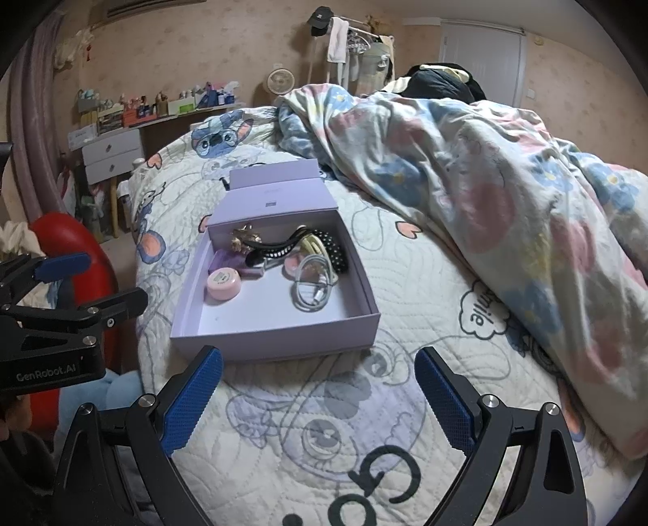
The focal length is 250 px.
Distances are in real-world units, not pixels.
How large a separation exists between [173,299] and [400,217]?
442 mm

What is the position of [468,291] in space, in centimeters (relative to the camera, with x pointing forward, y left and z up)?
(35.4, -24.2, -2.5)

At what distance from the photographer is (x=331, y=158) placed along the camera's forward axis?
638 mm

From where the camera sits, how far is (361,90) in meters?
1.530

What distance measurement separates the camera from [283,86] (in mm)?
1464

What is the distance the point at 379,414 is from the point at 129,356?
2.838 feet

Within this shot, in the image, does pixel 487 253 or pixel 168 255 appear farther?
pixel 168 255

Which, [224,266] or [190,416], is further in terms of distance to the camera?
[224,266]

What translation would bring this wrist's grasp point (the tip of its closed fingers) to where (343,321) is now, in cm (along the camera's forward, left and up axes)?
(10.6, -2.2, -0.6)

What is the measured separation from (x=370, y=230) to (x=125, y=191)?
0.681m

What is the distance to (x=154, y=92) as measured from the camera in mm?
1122

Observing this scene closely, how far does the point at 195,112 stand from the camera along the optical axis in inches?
44.21

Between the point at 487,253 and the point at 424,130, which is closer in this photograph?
the point at 487,253

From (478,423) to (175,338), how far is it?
0.259 meters

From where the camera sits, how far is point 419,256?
1.283ft

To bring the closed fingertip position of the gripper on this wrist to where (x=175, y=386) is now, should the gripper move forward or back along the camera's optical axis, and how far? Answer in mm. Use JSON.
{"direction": "back", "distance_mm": 52}

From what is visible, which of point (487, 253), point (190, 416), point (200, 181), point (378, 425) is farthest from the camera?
point (200, 181)

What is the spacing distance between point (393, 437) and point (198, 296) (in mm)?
298

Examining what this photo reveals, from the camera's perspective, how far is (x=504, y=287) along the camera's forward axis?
0.309 m

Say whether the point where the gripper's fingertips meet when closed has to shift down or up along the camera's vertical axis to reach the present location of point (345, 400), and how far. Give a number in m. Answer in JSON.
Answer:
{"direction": "down", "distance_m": 0.095}

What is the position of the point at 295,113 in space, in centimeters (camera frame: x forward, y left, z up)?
(74.4, 8.4, 57.4)

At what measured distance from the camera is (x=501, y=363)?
25.5 centimetres

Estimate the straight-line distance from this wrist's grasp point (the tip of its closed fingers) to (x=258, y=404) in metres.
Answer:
0.159

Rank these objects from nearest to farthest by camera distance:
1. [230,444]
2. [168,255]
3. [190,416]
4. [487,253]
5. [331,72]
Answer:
[190,416] → [230,444] → [487,253] → [168,255] → [331,72]

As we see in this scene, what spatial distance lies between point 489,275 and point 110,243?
74.69 inches

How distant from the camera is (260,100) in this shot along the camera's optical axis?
1.614m

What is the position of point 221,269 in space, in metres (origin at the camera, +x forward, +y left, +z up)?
(0.348, 0.145, 0.010)
